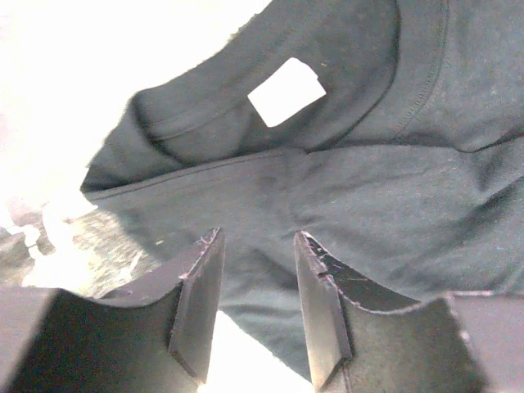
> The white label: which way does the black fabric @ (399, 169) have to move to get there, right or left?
Left
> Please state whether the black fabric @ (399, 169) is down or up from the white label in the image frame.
Down
